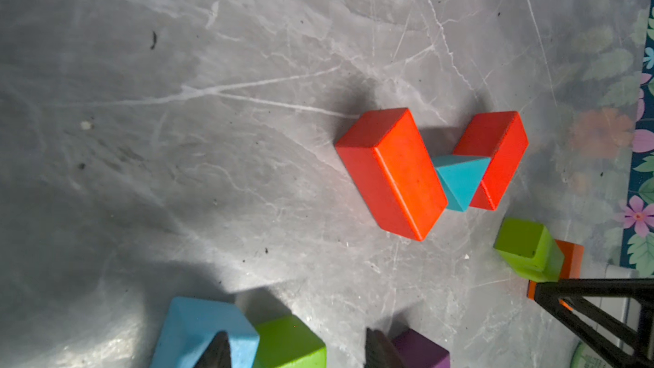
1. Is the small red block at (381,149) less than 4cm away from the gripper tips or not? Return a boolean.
False
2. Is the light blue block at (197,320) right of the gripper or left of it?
Going by the photo, left.
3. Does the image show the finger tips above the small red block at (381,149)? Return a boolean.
False.
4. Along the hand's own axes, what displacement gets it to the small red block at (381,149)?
It's 1.3in right, 1.3in up and 2.6in forward.
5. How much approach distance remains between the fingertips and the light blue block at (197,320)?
Approx. 0.5in.
